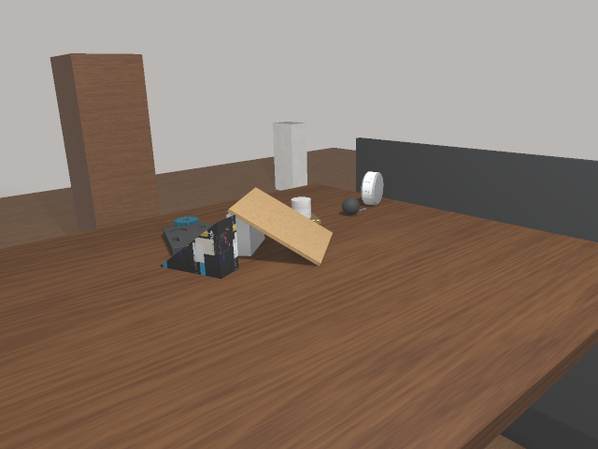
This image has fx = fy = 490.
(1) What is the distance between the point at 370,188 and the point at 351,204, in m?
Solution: 0.09
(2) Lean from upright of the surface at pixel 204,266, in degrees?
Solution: 0
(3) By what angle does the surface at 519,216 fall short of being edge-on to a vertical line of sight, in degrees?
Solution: 0
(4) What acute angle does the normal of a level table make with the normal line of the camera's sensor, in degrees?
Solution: 73
